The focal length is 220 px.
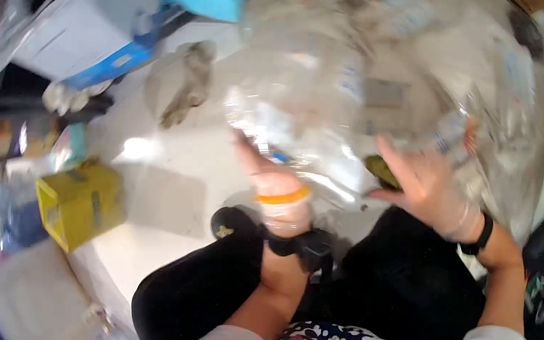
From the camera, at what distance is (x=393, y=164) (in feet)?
0.651

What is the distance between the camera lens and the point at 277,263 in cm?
28.6

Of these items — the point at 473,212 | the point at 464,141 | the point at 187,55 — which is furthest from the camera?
the point at 187,55

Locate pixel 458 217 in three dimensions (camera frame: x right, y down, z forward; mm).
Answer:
(229, 64, 198)

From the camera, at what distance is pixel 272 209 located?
250 millimetres

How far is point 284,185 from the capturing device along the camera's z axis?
0.766 ft

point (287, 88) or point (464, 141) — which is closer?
point (287, 88)

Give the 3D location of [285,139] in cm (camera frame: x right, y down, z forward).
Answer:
(1.4, -3.1, 22.1)

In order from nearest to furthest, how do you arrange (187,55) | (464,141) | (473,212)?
(473,212) → (464,141) → (187,55)

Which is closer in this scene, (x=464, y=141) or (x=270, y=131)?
(x=270, y=131)

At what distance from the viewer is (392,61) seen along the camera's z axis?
1.438 feet

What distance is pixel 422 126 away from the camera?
0.423m

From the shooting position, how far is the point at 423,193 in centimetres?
19.1

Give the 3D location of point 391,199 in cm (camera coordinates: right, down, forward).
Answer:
(13.8, 3.6, 23.0)

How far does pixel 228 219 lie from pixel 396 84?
0.534 metres

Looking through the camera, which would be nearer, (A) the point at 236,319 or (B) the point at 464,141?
(A) the point at 236,319

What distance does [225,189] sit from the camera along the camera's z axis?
2.038ft

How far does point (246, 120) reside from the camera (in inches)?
9.27

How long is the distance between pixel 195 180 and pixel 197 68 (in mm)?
321

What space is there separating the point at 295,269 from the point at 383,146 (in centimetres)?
20.3

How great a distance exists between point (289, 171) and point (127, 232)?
30.02 inches

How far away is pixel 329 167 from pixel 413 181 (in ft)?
0.300

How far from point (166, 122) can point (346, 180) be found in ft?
1.856
